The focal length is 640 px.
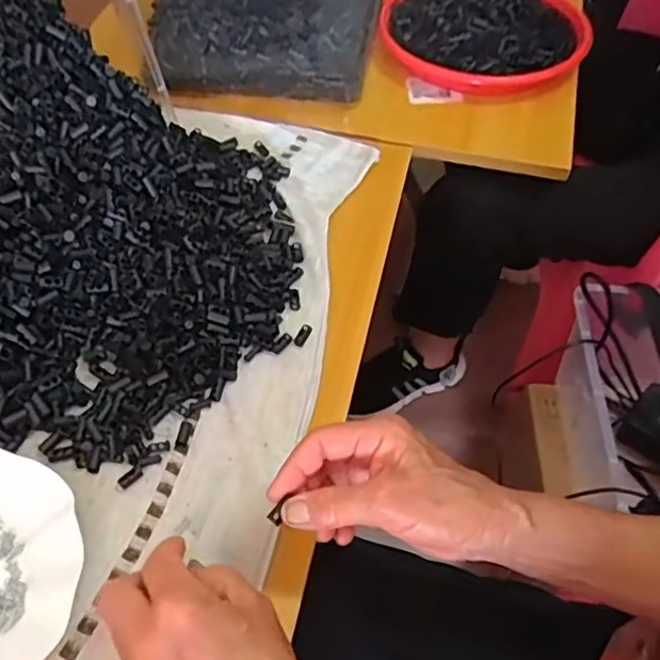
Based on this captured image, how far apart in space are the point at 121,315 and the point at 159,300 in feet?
0.123

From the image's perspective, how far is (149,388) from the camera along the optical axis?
0.477 metres

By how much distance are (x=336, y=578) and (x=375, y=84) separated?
0.547 m

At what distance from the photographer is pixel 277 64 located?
702mm

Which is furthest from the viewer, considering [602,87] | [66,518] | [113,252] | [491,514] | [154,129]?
[602,87]

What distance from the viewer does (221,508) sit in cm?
43.8

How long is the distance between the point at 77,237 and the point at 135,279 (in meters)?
0.061

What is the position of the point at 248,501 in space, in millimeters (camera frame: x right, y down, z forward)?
(-57, 121, 441)

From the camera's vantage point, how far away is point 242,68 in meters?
0.709

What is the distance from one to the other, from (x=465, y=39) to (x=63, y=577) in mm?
702

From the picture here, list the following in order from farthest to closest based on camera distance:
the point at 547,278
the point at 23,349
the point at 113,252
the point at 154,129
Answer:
the point at 547,278 → the point at 154,129 → the point at 113,252 → the point at 23,349

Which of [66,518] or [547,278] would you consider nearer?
[66,518]

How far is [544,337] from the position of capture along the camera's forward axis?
1.057 metres

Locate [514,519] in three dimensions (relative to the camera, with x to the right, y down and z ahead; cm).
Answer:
(10.0, 10.4, 35.6)

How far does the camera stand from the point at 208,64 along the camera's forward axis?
0.708 metres

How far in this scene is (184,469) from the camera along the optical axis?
0.454 meters

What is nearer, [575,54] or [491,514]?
[491,514]

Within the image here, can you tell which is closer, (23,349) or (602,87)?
(23,349)

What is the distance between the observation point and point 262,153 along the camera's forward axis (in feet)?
2.195

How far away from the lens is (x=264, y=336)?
52.2cm

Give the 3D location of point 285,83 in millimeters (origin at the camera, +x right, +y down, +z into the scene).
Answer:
(-50, -266, 713)

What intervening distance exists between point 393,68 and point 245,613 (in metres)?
0.639

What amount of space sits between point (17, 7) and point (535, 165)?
0.513 m
